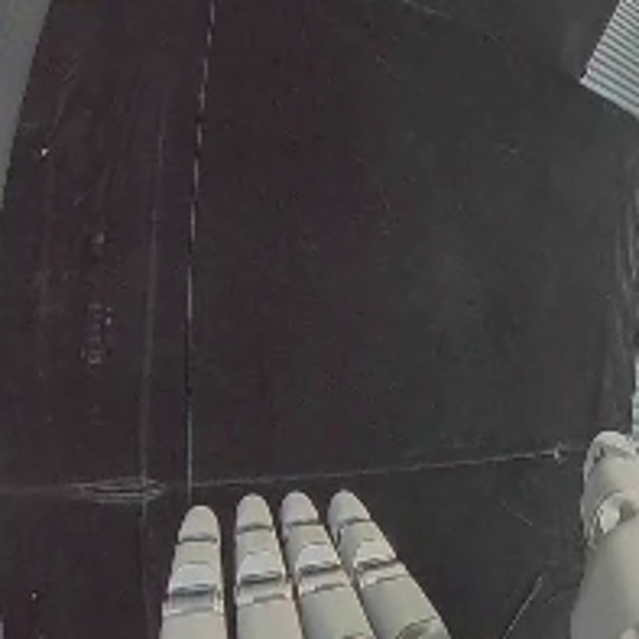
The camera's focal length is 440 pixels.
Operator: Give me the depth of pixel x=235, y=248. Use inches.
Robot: 32.6
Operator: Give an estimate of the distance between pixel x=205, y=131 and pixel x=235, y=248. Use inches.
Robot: 7.5
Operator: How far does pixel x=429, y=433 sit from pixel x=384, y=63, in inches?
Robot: 24.8
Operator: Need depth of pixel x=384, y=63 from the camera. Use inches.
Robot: 35.0
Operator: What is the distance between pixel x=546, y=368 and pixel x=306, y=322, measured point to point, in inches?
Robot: 21.6
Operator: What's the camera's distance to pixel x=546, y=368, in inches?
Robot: 35.8
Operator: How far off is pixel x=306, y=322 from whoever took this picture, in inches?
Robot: 33.1
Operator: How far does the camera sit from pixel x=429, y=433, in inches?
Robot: 33.7
